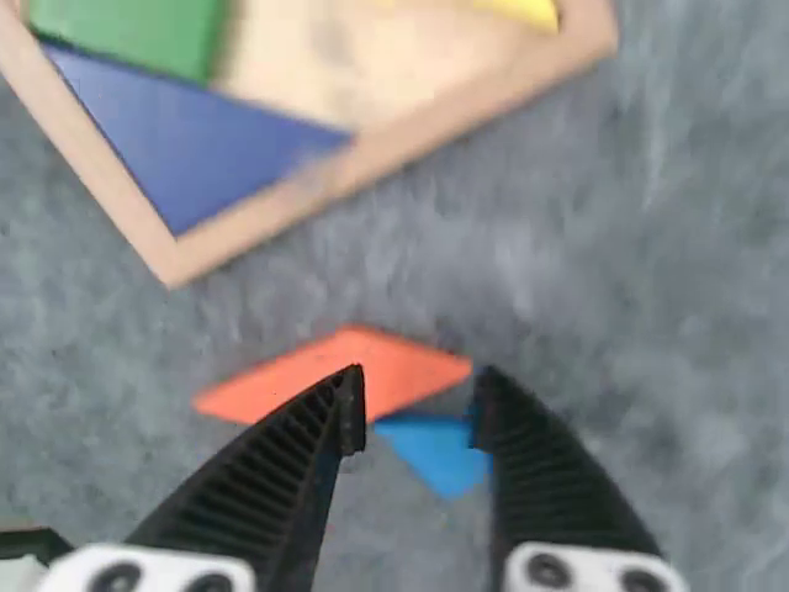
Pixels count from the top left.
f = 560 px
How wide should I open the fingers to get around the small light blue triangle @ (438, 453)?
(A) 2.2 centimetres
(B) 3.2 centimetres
(A)
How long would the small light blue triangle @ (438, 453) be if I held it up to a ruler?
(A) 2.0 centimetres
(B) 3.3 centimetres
(B)
